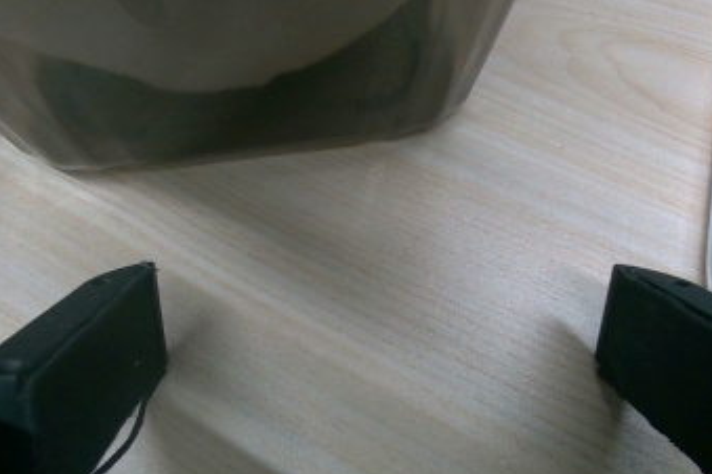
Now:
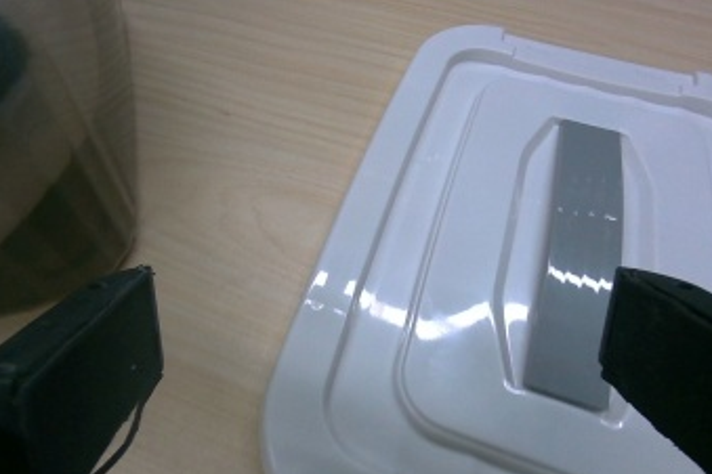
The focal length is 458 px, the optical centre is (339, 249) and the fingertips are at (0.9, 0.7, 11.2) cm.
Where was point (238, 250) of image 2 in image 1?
[602, 102]
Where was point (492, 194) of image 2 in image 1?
out of view
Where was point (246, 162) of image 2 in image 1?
[580, 4]
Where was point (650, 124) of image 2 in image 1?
out of view
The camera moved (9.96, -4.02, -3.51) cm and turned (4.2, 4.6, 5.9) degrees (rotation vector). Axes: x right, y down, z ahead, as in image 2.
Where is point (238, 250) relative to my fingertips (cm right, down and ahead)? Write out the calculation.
In image 1: (602, 102)
Lens distortion: small
Without the rotation = (602, 102) rotated by (-4.2, -4.6, -5.9) degrees = (537, 121)
Parallax in x = 537 − 238 = 299 px
Pixels from centre = 537 − 339 = 198 px
Depth = (focal length × move right − pixels from centre × move ahead) ÷ parallax = (458 × 9.96 − 198 × (-3.51)) ÷ 299 = (4561.68 − (-694.98)) ÷ 299 = 5256.66 ÷ 299 = 17.6 cm
Right of the camera = (x − centre x) × depth ÷ focal length = (238 − 339) × 17.6 ÷ 458 = -3.9 cm
Down from the camera = (y − centre y) × depth ÷ focal length = (250 − 249) × 17.6 ÷ 458 = 0.0 cm
From the fingertips = (right, down, depth) − fingertips = (-3.9, 0.0, 17.6) − (0.9, 0.7, 11.2) = (-4.8, -0.7, 6.4) cm
Would the fingertips close on that exact spot? no
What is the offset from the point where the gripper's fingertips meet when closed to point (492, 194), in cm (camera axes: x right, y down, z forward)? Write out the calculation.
In image 1: out of view, so can't triangulate
Depth ≈ 18.4 cm
Right of the camera = (x − centre x) × depth ÷ focal length = (492 − 339) × 18.4 ÷ 458 = 6.1 cm
Down from the camera = (y − centre y) × depth ÷ focal length = (194 − 249) × 18.4 ÷ 458 = -2.2 cm
From the fingertips = (right, down, depth) − fingertips = (6.1, -2.2, 18.4) − (0.9, 0.7, 11.2) = (5.2, -2.9, 7.2) cm
Would the fingertips close on that exact spot? no
